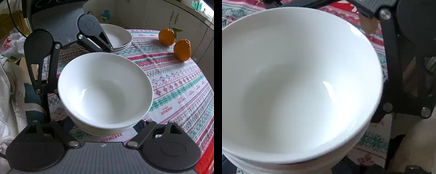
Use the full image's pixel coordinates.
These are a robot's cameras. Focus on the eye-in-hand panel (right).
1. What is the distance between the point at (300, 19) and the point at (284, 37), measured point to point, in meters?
~0.018 meters.
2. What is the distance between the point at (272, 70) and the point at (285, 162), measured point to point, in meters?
~0.088 meters.
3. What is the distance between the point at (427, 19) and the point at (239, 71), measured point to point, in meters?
~0.132 meters.
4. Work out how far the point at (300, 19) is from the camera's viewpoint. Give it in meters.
~0.144 meters.
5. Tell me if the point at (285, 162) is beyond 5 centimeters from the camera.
Yes.
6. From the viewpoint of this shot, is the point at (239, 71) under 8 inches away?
Yes.
